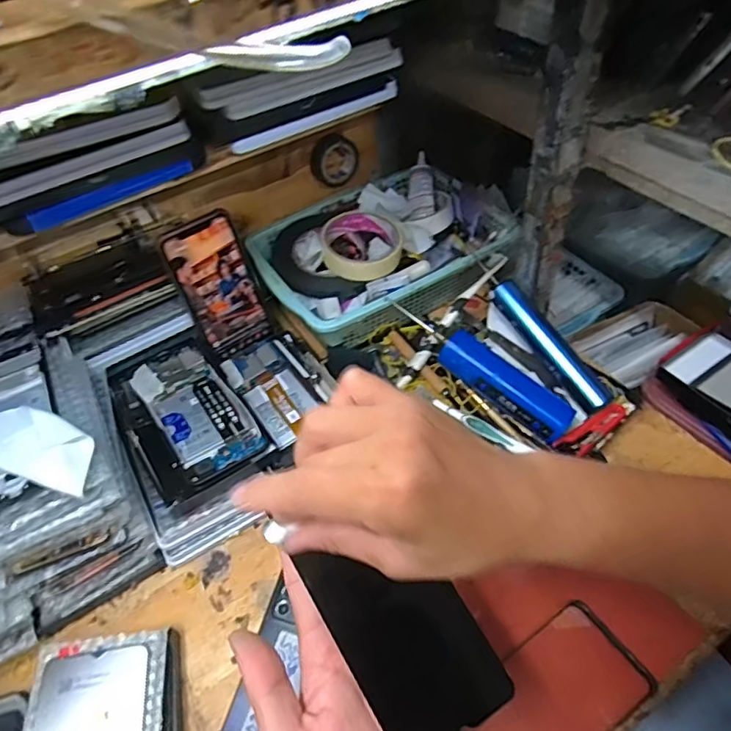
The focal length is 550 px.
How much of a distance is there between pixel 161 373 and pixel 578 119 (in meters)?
0.430

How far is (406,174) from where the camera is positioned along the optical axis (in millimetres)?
694

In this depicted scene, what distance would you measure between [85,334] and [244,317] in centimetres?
15.0

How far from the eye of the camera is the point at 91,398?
0.460 m

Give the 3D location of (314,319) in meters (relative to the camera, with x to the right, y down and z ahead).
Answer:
(-0.050, -0.045, 0.543)

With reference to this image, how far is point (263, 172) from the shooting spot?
59.9 centimetres

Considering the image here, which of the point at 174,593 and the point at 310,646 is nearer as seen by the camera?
the point at 310,646

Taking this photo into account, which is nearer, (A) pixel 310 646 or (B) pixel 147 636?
(A) pixel 310 646

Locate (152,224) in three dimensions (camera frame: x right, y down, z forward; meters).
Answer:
(-0.216, -0.142, 0.559)

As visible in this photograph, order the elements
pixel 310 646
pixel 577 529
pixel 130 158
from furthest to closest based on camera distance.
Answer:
pixel 130 158, pixel 310 646, pixel 577 529

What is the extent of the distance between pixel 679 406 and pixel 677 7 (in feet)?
1.130

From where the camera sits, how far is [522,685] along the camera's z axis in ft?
1.260

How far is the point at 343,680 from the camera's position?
291 millimetres

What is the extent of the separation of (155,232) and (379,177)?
280 millimetres

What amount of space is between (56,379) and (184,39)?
0.353 metres

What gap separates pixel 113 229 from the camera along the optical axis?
0.556 metres

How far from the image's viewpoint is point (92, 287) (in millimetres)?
500

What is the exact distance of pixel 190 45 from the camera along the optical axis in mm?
188

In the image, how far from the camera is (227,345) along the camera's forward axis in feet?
1.894

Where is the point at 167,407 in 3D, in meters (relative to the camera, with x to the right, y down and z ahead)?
(-0.182, 0.039, 0.508)

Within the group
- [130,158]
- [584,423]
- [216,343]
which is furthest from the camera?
[216,343]

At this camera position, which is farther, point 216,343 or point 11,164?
point 216,343

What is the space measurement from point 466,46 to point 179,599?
22.21 inches
